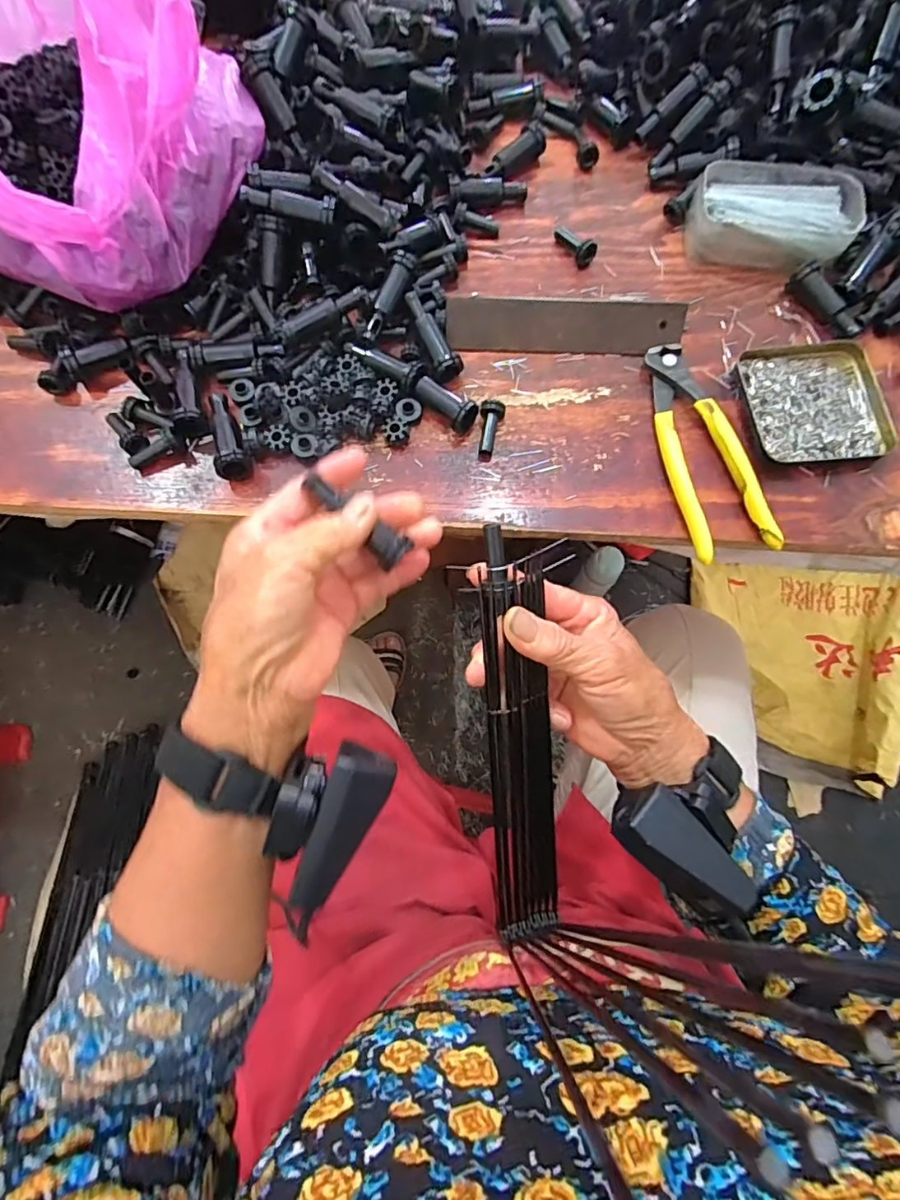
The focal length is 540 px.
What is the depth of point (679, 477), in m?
0.369
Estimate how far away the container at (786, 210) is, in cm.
42.9
